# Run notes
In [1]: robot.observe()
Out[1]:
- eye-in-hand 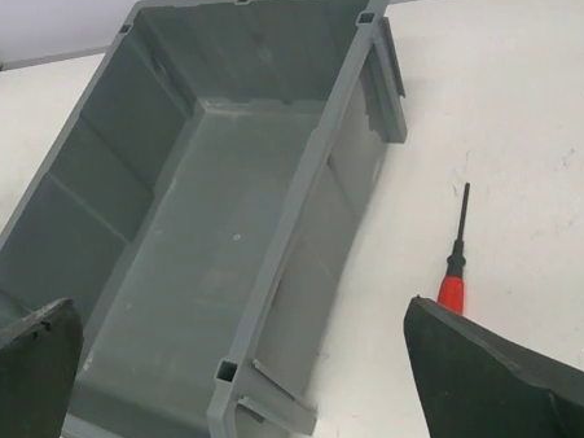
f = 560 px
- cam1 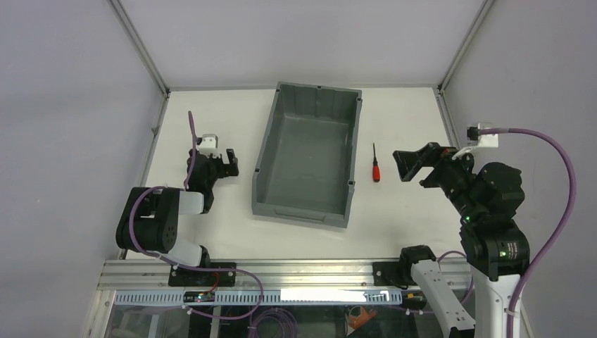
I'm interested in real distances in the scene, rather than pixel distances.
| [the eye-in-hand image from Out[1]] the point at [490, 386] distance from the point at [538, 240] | 45.1 centimetres |
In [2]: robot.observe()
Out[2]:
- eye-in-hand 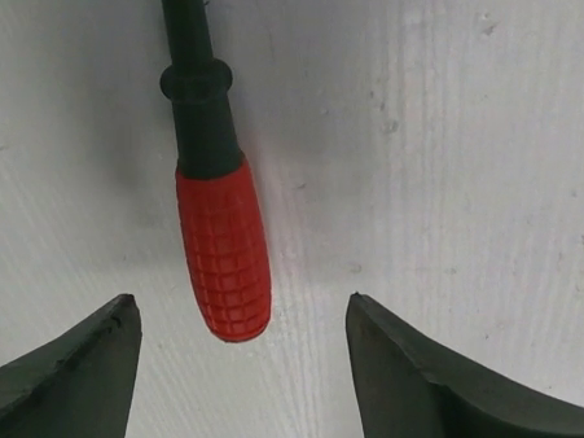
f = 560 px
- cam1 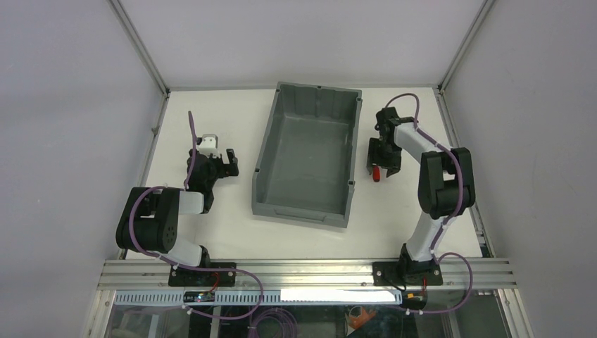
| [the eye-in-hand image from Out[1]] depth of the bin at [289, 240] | 39.7 centimetres |
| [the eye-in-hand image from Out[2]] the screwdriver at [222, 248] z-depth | 14.9 centimetres |
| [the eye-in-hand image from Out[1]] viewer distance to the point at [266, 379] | 39.4 centimetres |
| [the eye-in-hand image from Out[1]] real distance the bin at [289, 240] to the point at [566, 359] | 24.7 centimetres |
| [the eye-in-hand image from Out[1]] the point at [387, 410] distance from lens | 47.7 centimetres |
